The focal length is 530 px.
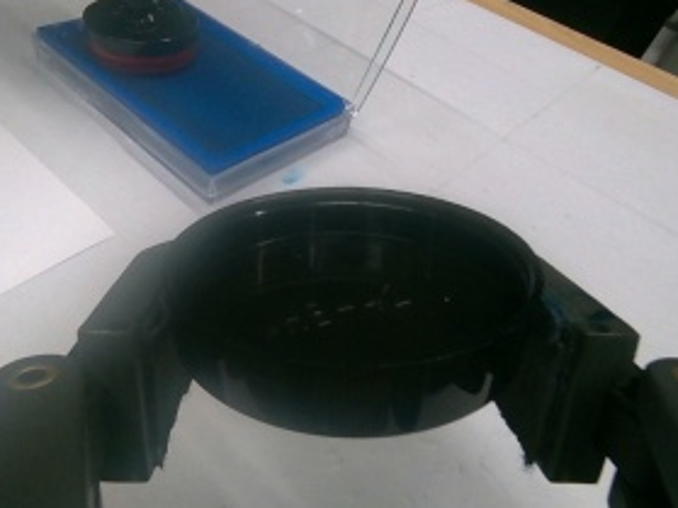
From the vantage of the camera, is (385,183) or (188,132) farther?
(385,183)

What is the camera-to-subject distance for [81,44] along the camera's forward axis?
24.1 centimetres

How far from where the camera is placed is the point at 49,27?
246mm

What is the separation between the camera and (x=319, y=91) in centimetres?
25.2

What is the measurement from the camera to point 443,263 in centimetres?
12.3

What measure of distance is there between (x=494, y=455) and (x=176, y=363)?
114mm

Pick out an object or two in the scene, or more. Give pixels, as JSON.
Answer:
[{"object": "black round cap", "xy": [348, 322]}]

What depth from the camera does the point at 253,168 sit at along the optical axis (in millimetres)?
218

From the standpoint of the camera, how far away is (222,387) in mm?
78

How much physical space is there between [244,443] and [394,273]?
0.215ft

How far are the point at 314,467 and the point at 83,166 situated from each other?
0.492 feet

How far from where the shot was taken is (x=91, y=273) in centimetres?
17.3

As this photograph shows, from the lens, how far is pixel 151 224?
0.194 metres

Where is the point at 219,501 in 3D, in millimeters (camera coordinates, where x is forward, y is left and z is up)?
(133, 31, -64)

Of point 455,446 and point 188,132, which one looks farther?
point 188,132

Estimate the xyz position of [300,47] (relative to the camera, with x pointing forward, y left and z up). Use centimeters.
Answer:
(31.5, 2.4, 12.3)

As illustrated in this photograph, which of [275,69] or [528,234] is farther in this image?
[275,69]

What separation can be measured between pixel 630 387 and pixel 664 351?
0.154 m
